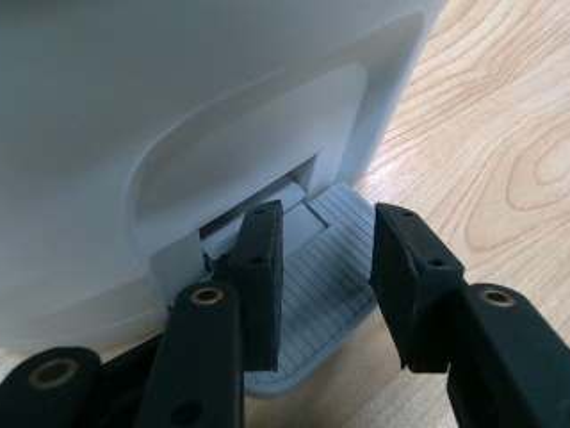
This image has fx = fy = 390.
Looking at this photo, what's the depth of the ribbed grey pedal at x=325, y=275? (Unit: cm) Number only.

9.9

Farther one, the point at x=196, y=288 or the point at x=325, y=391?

point at x=325, y=391

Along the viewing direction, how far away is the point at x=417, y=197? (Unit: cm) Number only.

14.6

